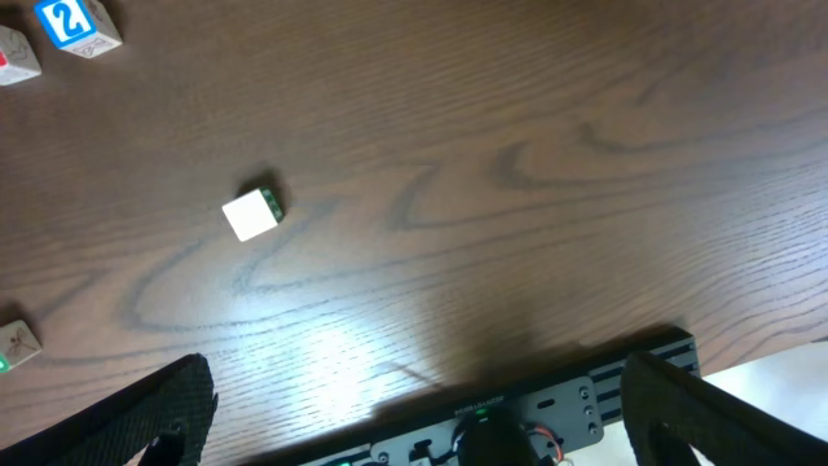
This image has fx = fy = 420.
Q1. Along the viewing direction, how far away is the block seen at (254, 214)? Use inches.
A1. The depth is 12.1 inches.

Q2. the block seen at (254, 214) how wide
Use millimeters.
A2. The block seen at (254, 214): about 36 millimeters.

